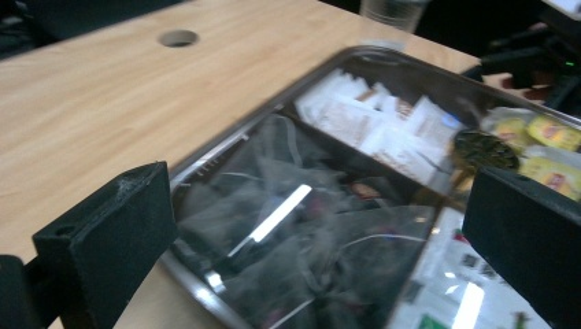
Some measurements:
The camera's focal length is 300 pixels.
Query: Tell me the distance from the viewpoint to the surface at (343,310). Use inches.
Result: About 5.2 inches.
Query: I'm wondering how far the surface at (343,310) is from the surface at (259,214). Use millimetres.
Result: About 59 millimetres.
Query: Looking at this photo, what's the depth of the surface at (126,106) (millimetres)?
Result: About 285 millimetres.
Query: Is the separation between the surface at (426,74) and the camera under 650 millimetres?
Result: Yes.
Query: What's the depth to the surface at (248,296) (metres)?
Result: About 0.128 metres.
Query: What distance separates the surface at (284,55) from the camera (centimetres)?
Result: About 37.1 centimetres.
